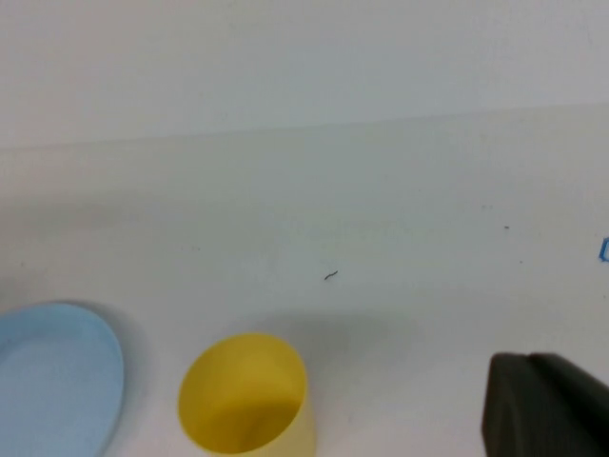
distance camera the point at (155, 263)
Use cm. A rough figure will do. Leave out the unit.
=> 54
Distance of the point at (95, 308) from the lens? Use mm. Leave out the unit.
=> 513
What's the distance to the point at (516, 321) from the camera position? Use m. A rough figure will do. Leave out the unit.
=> 0.42
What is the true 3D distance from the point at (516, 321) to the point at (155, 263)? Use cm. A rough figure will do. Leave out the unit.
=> 32
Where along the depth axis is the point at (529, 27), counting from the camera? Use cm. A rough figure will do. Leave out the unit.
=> 52
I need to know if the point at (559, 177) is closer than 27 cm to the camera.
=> nope
